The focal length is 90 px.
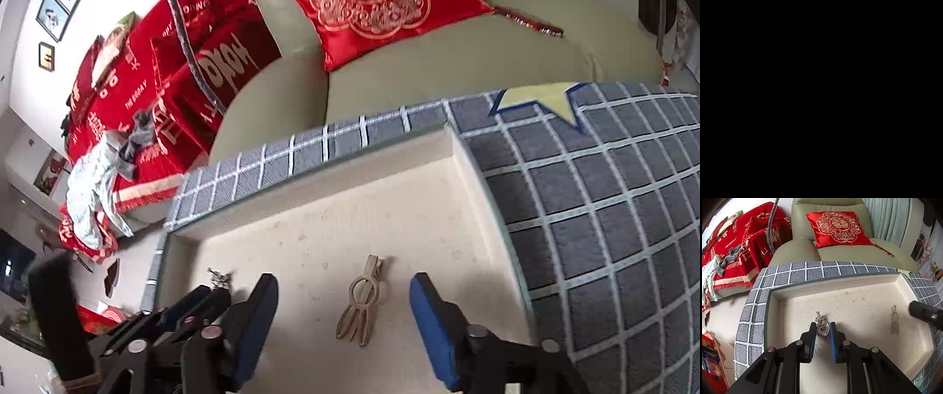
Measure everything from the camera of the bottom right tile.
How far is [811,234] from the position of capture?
0.612 metres

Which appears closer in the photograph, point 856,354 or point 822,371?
point 856,354

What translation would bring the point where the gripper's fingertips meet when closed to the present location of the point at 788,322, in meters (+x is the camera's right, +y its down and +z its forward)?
(-0.056, 0.000, 0.008)

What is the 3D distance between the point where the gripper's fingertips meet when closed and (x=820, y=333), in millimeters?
13

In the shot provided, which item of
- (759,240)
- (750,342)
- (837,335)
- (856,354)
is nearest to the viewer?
(856,354)

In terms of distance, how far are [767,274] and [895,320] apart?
1.025ft

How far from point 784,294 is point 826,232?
21.14 inches

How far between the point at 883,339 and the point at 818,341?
10.4cm

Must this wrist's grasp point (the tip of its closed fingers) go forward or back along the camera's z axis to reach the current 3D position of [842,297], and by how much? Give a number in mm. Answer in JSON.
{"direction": "forward", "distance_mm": 33}

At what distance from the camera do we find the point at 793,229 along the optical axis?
0.606 meters

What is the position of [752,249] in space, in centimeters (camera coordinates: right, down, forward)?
(-43.7, -31.7, 37.9)

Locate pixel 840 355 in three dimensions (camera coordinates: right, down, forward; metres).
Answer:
(0.014, 0.045, 0.067)

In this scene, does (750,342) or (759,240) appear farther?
(759,240)

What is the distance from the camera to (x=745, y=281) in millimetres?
521

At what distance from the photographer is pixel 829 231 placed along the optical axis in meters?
0.468

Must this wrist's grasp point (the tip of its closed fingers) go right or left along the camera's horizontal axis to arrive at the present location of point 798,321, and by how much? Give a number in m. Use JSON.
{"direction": "left", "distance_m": 0.040}

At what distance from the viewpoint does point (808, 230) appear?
0.586 m

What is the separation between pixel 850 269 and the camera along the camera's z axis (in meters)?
0.213

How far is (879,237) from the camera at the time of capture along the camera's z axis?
68.7cm

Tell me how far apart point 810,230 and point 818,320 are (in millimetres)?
750

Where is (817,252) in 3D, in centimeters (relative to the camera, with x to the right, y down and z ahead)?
(-3.7, -27.6, 47.6)

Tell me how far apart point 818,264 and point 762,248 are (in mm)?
492

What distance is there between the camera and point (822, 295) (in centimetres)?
16.5

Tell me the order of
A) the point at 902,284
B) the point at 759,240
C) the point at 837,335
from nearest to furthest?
the point at 837,335 → the point at 902,284 → the point at 759,240

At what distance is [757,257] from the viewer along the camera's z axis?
0.432 meters

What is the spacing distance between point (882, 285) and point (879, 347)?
136 mm
